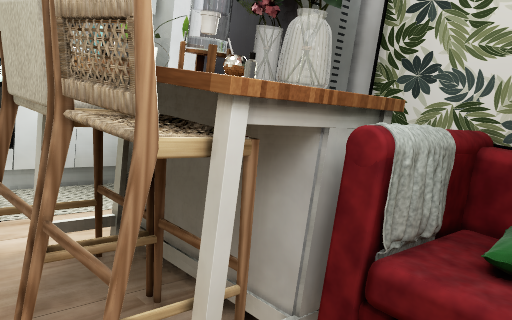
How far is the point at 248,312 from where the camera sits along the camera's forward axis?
1.712 m

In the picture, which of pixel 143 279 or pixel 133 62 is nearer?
pixel 133 62

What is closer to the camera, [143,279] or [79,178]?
[143,279]

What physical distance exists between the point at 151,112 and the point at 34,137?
2.270 meters

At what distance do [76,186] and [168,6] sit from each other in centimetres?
158.0

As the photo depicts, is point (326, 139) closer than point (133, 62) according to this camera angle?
No

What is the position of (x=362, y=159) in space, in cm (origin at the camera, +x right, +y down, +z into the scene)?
(31.0, -0.1, 132.8)

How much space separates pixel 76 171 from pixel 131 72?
8.032 ft

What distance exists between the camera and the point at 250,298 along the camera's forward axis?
1.702 metres

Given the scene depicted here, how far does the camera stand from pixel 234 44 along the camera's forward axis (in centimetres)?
236.1

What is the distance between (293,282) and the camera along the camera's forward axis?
156.9 cm

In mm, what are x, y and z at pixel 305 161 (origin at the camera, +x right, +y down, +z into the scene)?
(165, 5, 1518)

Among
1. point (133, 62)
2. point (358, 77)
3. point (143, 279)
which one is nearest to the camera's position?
point (133, 62)

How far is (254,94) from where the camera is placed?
1129mm

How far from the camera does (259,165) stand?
65.75 inches

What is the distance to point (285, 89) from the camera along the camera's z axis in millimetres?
1205

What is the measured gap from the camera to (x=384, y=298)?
1.278 m

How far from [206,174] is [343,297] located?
776mm

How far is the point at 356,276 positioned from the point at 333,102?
0.523 meters

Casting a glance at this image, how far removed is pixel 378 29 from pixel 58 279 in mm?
1915

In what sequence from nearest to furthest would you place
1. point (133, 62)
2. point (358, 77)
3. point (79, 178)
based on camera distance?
1. point (133, 62)
2. point (358, 77)
3. point (79, 178)

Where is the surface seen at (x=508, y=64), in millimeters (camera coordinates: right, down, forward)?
(1052, -398, 1899)

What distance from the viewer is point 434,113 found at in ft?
6.969
